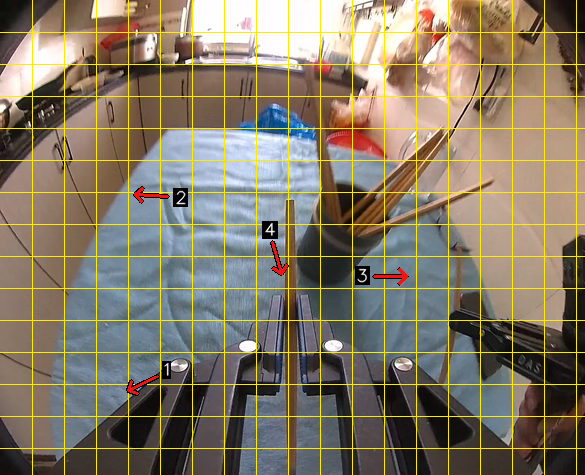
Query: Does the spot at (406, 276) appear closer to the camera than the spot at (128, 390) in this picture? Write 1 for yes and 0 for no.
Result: 0
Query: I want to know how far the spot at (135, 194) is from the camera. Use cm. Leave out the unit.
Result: 29.4
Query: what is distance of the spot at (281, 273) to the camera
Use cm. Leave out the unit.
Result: 26.9
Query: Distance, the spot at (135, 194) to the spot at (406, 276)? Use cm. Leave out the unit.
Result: 44.8
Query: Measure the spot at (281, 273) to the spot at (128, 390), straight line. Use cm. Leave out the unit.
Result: 22.3
